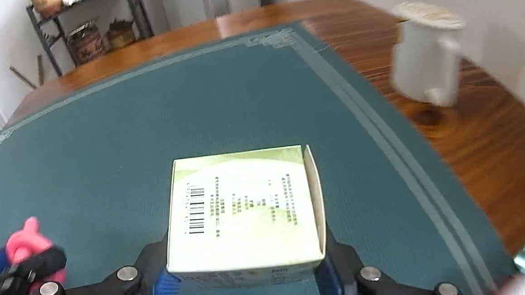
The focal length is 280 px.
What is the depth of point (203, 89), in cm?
37.2
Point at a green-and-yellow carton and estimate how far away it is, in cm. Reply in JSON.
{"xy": [247, 209], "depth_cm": 9.1}
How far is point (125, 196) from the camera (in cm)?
25.1
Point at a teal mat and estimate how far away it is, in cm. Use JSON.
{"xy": [118, 134], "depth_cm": 33.6}
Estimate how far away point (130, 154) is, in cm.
29.8
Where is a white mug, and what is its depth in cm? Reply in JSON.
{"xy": [427, 58], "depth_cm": 23.4}
